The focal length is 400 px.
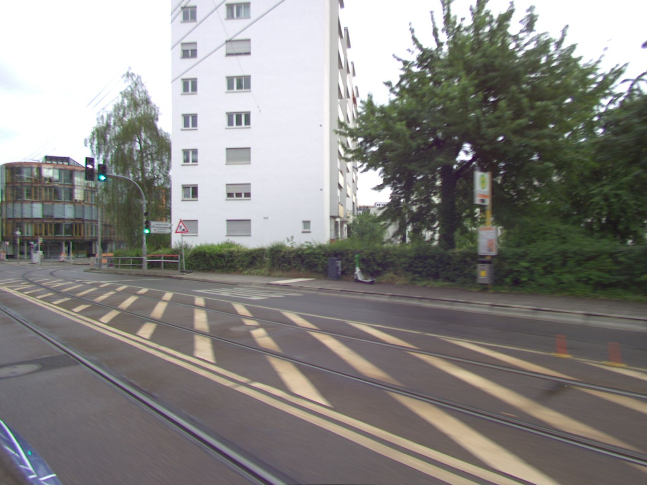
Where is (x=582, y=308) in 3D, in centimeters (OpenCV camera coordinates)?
(577, 143, 884)

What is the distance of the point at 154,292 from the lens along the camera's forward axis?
15.1 metres

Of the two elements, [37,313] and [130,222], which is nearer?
[37,313]

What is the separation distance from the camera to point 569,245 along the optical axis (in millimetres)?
11145

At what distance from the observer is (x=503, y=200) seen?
14.0 metres

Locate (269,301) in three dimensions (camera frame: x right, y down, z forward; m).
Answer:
(-1.58, 1.69, 12.01)

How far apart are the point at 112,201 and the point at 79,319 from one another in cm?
2967

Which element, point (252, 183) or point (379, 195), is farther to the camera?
point (252, 183)

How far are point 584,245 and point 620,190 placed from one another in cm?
1050

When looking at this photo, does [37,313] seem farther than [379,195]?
No

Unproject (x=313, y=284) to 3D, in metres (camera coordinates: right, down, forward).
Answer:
(-0.35, 1.58, 15.62)

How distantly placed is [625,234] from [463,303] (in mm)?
14358

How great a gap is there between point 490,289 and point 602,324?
13.0 ft

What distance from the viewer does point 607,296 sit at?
32.9 ft

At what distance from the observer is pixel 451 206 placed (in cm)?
1513

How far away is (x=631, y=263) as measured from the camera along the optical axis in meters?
9.72

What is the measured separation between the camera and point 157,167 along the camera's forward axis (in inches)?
1412

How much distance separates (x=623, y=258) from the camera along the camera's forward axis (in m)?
9.90

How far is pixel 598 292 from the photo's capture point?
10.3 m

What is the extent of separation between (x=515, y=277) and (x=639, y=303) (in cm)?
305

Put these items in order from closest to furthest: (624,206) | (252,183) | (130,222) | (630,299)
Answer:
(630,299) < (624,206) < (252,183) < (130,222)

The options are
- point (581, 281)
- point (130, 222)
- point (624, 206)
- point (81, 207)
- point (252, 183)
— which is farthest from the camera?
point (81, 207)

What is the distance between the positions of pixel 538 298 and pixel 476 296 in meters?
1.68
